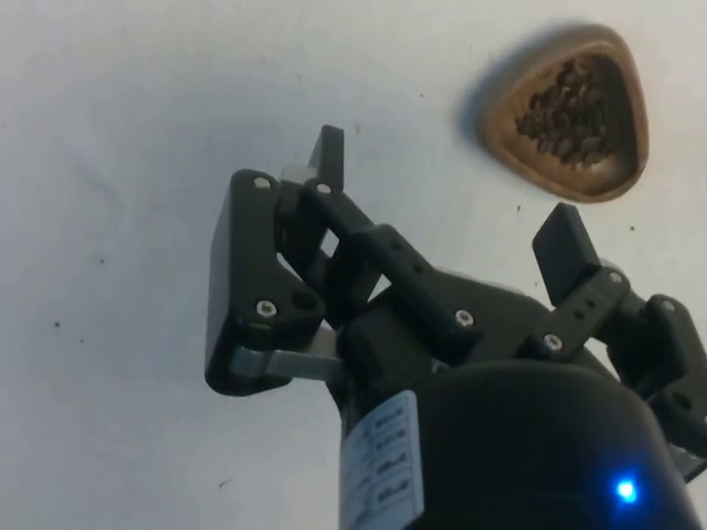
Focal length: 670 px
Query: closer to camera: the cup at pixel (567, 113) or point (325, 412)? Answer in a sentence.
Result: Comparing the cup at pixel (567, 113) and point (325, 412), the smaller distance from the camera belongs to the cup at pixel (567, 113).
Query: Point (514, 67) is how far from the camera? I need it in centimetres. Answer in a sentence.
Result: Relative to the camera, point (514, 67) sits at a depth of 32.0 centimeters.
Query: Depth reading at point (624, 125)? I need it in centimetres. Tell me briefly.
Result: The camera is separated from point (624, 125) by 33.2 centimeters.
